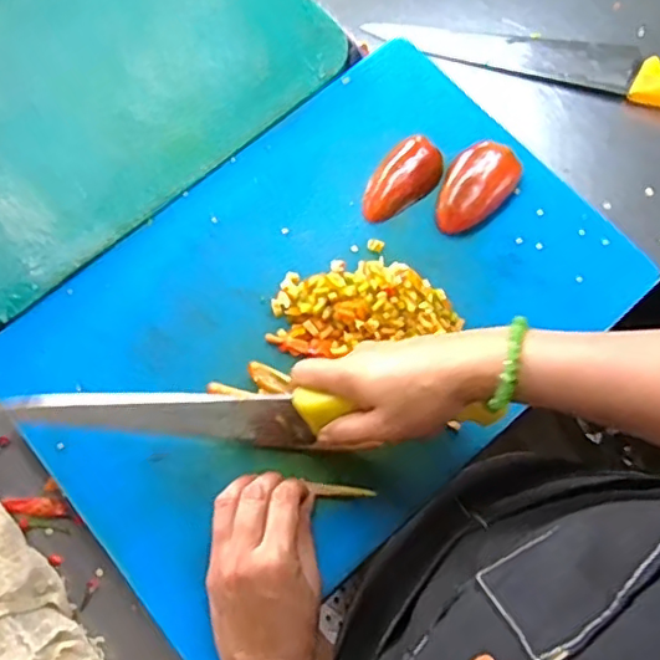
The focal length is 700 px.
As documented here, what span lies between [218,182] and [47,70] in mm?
183

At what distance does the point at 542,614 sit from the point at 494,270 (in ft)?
1.037

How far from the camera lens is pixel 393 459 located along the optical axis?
1.675ft

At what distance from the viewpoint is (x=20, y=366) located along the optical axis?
1.695 feet

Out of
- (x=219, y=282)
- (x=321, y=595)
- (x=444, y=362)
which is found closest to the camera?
(x=444, y=362)

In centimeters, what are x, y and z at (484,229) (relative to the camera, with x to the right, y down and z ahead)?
(12.2, -8.0, 55.5)

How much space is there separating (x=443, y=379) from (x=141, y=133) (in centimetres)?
32.9

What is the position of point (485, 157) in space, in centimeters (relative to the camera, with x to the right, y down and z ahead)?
(12.0, -13.4, 53.9)

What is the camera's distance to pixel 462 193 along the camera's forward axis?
54.0cm

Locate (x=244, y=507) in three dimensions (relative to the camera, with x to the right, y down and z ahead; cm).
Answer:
(-5.5, 11.3, 45.1)

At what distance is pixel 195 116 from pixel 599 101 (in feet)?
1.141

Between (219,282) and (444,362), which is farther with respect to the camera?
(219,282)

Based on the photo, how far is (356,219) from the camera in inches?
21.92

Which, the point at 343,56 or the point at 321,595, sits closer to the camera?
the point at 321,595

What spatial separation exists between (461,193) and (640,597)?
36.7 centimetres

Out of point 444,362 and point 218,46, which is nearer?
point 444,362

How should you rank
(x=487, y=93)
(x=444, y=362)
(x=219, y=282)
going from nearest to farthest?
(x=444, y=362) < (x=219, y=282) < (x=487, y=93)

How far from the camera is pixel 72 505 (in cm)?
50.1

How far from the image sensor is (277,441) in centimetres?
50.0

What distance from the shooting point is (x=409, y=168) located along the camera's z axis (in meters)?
0.548

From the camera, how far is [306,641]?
43.7 cm

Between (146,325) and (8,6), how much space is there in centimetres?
32.5

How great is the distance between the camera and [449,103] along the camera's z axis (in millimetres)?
586
